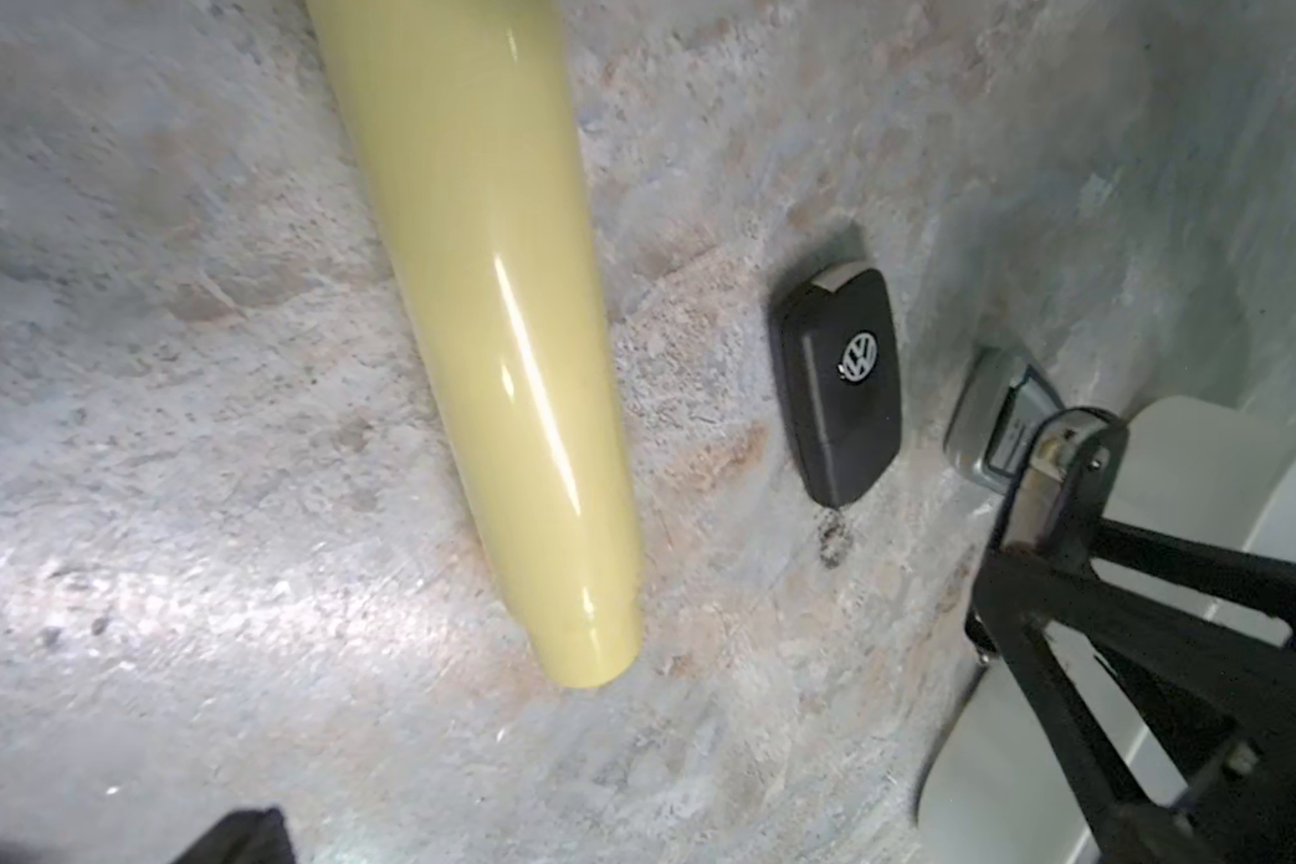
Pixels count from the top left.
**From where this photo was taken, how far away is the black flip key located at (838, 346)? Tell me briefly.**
The camera sees the black flip key located at (838, 346) at a depth of 20.5 cm.

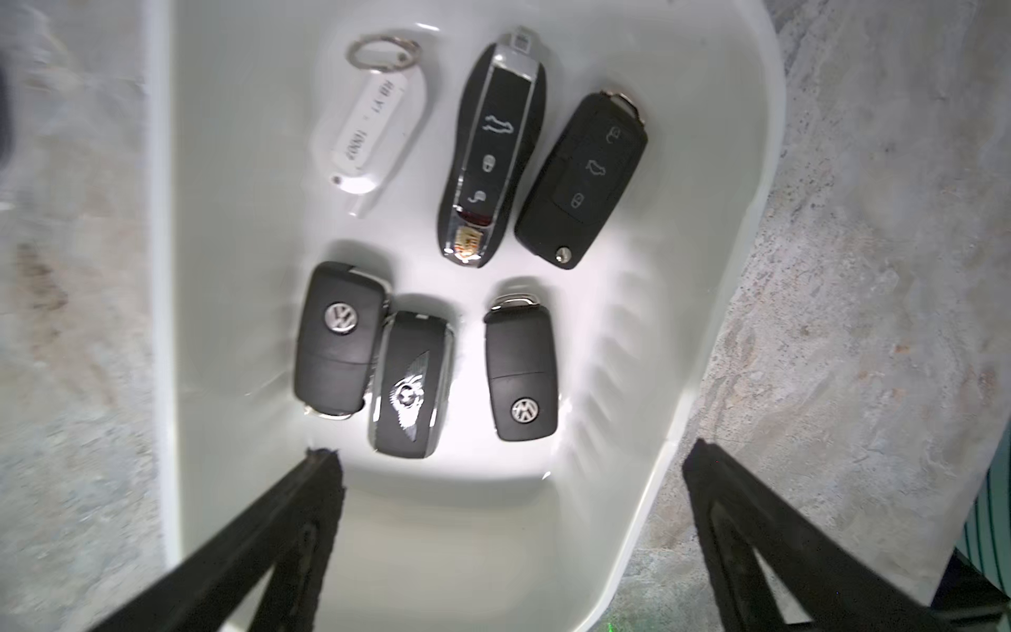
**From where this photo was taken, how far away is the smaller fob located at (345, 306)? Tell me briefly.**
The camera sees the smaller fob located at (345, 306) at a depth of 15.4 cm.

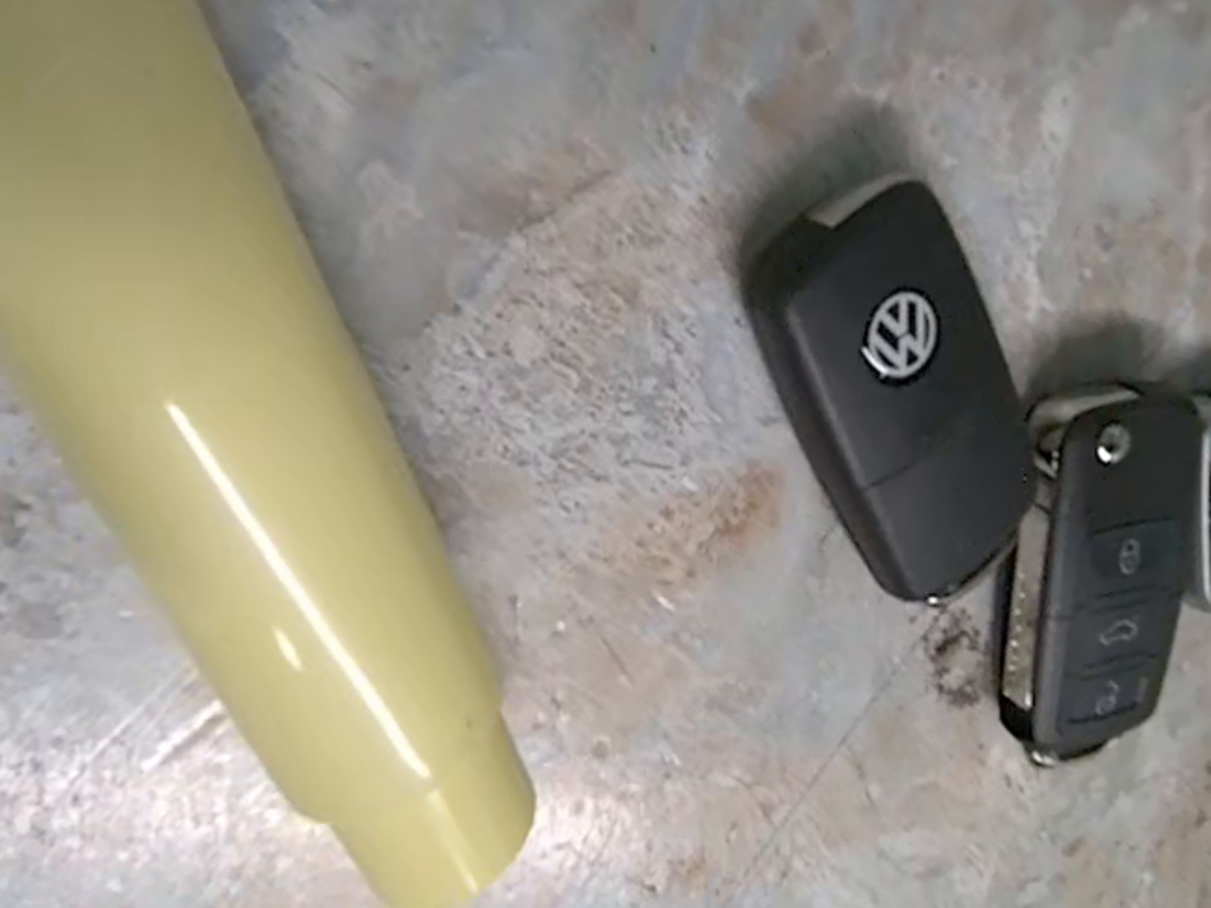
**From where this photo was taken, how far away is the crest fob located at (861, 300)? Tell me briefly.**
The camera sees the crest fob located at (861, 300) at a depth of 17.9 cm.

